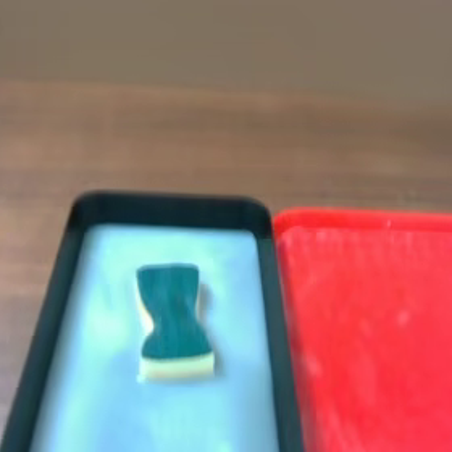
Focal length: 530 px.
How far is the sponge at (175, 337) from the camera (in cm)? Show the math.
True span ≈ 9.0 cm
Endpoints: (174, 265), (177, 378)
Span in pixels = sqrt((177 - 174)^2 + (378 - 265)^2) = 113 px
Depth = focal length * true span / span in pixels = 530 * 9.0 / 113 = 42.2 cm
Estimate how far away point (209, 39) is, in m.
0.707
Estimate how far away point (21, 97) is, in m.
0.710
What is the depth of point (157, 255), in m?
0.492
